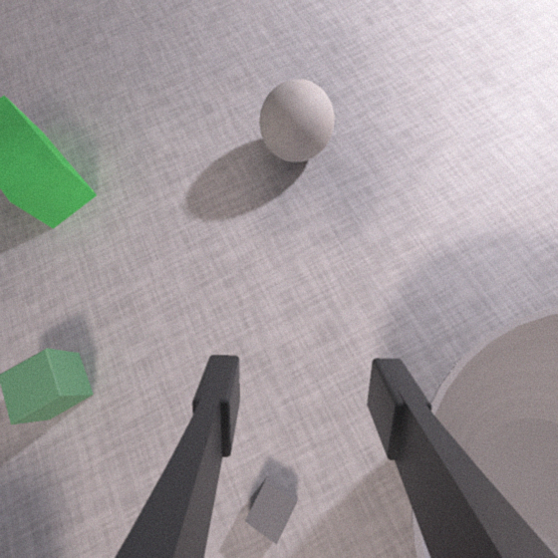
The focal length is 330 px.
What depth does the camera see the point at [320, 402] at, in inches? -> ~8.4in
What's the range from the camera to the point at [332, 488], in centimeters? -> ~19.8cm
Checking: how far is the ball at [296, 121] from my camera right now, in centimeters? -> ~22.4cm
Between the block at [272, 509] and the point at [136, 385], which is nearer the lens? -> The block at [272, 509]
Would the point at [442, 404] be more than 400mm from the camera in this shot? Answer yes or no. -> No
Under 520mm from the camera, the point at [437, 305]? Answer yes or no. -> Yes
